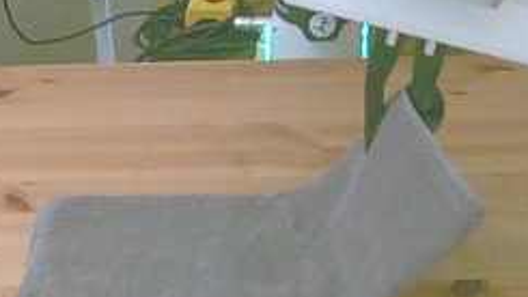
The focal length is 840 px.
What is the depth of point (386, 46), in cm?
59.6
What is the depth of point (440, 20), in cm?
57.4
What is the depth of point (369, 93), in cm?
61.1
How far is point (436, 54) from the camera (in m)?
0.589
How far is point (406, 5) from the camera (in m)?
0.576
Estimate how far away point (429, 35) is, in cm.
58.0
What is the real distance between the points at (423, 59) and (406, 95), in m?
0.030
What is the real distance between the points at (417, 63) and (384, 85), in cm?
2.7
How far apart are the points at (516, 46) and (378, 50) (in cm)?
9.2
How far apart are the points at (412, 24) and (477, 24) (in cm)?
4.2
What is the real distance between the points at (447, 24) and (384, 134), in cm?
9.4
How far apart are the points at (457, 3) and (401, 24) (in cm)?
3.9
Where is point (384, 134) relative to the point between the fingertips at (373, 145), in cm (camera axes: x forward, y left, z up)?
-1.7, -0.4, 0.8
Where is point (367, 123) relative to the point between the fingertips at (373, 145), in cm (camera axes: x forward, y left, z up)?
-1.6, 0.8, 1.6
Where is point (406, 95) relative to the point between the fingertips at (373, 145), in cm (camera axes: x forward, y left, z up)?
-3.1, -1.7, 3.6
